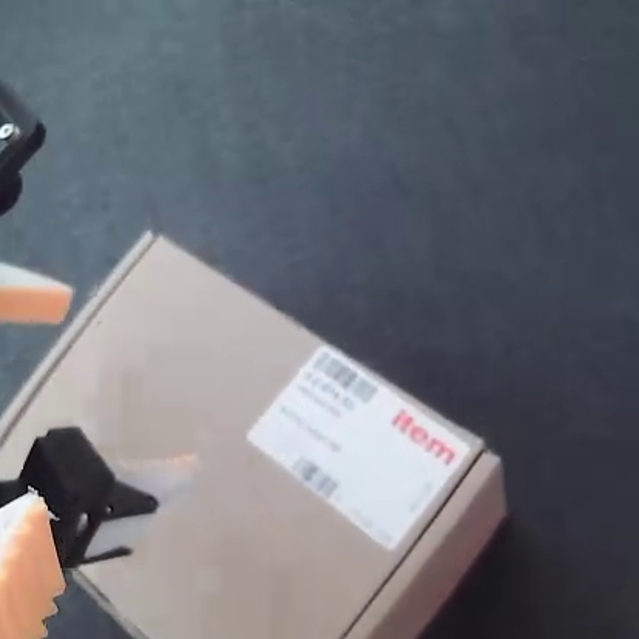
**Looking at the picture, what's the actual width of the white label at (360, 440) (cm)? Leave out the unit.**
4.5

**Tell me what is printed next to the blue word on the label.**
The large word on the label is red, not blue.

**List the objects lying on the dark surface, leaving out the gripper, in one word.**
Box

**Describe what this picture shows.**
A closed cardboard box with a white label lies on a dark surface, with black and orange gripper parts at the left edge.

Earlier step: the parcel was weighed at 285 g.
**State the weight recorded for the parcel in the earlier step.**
285 g

